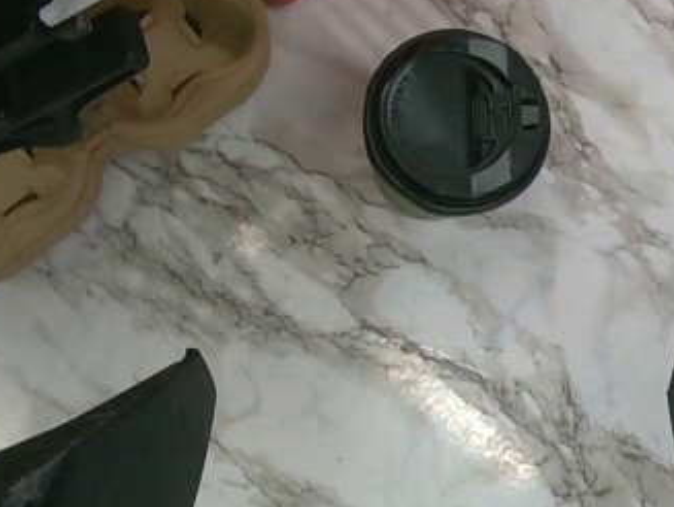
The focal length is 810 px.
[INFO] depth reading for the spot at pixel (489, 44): 14.7 in.
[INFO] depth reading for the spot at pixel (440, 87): 14.7 in.
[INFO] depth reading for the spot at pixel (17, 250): 16.0 in.
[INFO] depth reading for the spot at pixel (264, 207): 19.0 in.
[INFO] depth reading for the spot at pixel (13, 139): 13.6 in.
